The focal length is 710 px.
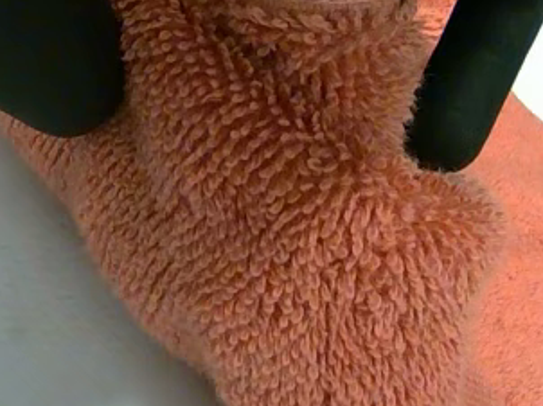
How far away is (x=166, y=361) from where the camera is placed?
0.14 m

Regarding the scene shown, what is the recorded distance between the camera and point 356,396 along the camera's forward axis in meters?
0.11

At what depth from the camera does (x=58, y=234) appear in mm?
136

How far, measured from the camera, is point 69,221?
0.14 meters

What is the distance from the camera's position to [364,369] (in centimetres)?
10.7

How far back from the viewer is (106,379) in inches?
5.15
